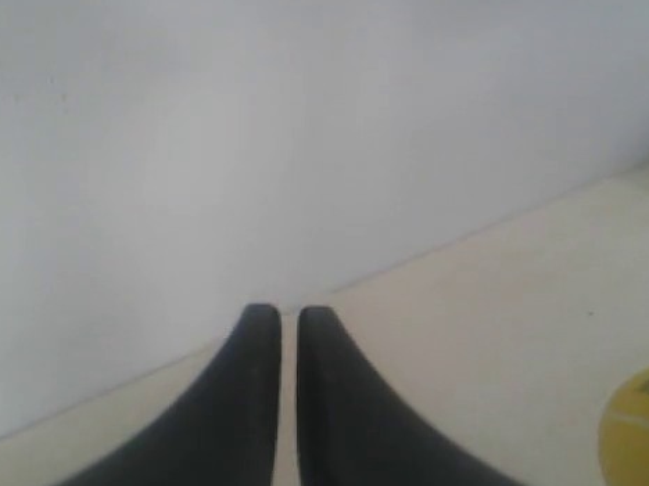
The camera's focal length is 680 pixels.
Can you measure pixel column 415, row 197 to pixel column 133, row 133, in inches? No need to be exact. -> Approximately 14 inches.
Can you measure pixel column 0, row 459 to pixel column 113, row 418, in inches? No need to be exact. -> Approximately 4 inches.
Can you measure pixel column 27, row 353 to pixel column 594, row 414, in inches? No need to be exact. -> Approximately 18 inches.
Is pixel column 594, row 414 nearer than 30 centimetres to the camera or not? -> no
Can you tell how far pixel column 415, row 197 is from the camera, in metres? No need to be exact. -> 0.73 metres or so.
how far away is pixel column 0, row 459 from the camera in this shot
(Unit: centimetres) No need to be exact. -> Around 56 centimetres.
